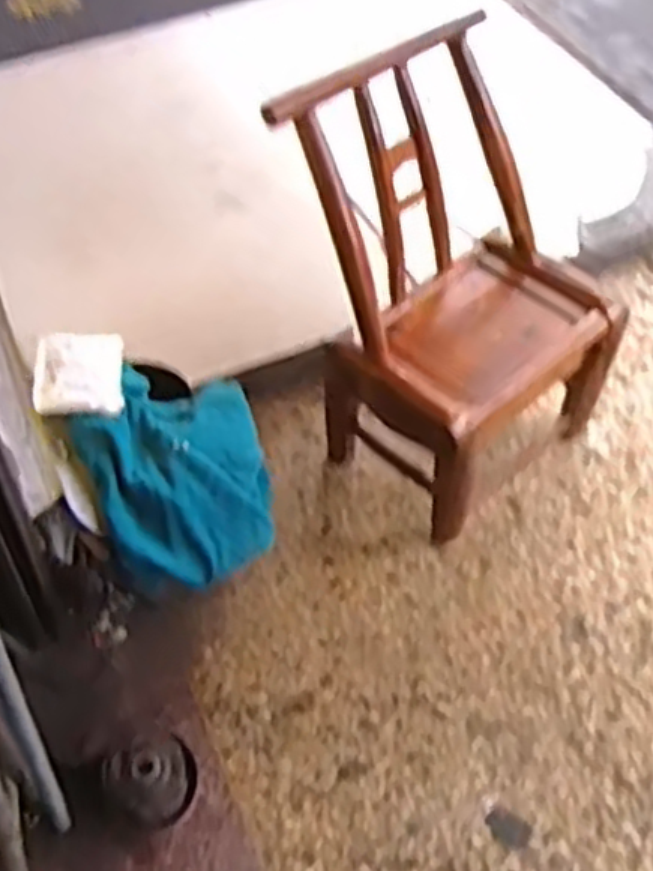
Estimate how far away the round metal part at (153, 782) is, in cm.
137.4
